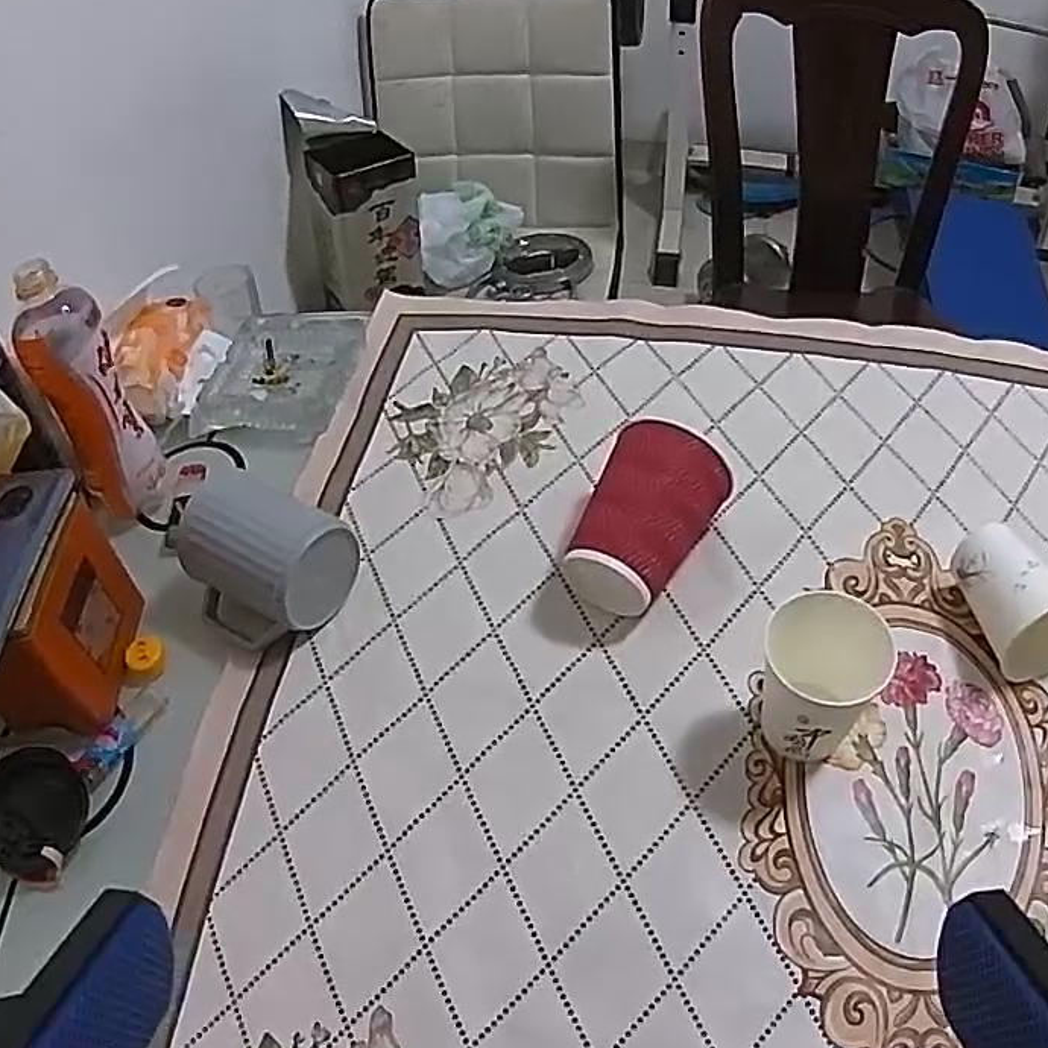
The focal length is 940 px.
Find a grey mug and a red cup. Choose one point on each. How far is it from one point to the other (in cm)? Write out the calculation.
Grey mug: pixel (277, 562), depth ≈ 54.3 cm
Red cup: pixel (664, 488), depth ≈ 56.6 cm
Difference in the image plane ≈ 23.8 cm
Depth difference = 56.6 - 54.3 = 2.3 cm
Total distance = √(difference in the image plane² + depth difference²) = √(23.8² + 2.3²) = 23.9 cm
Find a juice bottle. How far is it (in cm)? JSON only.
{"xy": [56, 336], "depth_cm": 53.4}
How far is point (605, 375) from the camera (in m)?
0.732
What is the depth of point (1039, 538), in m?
0.613
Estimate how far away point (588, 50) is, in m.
1.217
